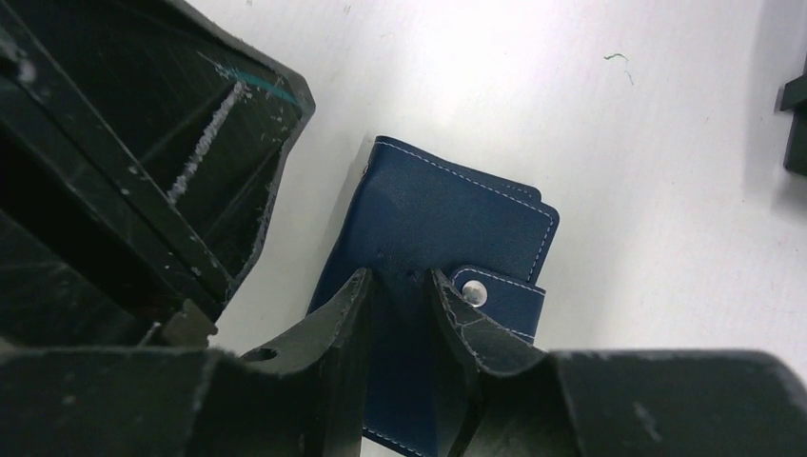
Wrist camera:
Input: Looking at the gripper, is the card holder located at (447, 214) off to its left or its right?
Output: Right
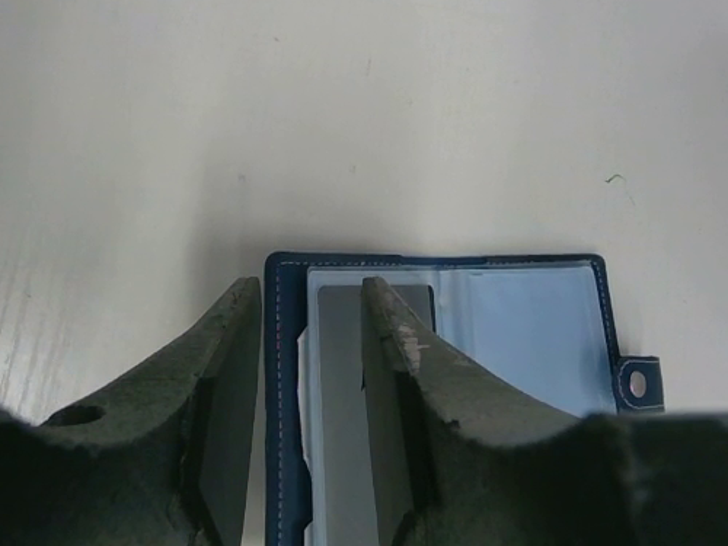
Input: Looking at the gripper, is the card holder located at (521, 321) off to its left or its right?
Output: Right
